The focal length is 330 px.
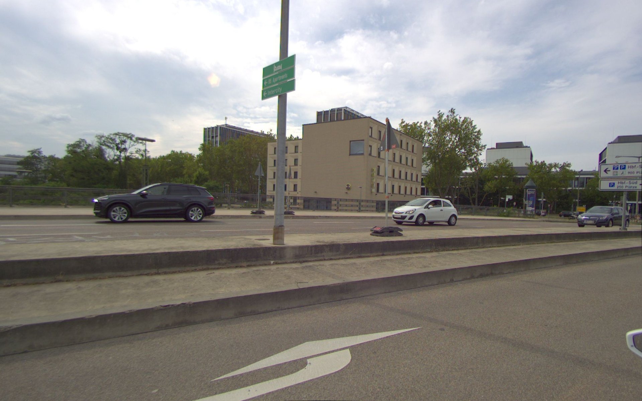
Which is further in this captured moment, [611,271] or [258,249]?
[611,271]

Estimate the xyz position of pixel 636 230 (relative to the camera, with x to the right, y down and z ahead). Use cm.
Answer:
(1463, 122, 1538)

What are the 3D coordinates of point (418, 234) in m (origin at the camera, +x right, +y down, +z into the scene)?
(2.53, 0.80, 8.76)

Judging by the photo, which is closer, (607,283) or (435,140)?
(607,283)

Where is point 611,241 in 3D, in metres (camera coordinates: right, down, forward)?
(9.89, 1.28, 11.33)

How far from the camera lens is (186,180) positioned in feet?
233

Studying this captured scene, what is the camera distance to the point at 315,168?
183 ft

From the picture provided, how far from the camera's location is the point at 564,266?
794 cm

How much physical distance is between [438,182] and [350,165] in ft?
117

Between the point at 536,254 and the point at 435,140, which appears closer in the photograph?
the point at 536,254

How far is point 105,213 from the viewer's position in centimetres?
1524

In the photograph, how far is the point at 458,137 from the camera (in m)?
69.7

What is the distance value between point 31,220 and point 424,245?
47.6ft

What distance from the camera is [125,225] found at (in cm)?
1180

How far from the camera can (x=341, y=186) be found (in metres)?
53.0

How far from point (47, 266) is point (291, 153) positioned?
70346 mm

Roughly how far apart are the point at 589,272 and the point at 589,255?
3.02 metres

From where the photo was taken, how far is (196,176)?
250 feet

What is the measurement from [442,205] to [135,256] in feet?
52.5

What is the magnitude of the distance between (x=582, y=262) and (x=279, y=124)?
28.0 ft

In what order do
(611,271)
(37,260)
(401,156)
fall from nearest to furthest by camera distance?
(37,260) < (611,271) < (401,156)

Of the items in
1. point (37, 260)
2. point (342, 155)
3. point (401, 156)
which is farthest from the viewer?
point (401, 156)

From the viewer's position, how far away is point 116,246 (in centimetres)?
567
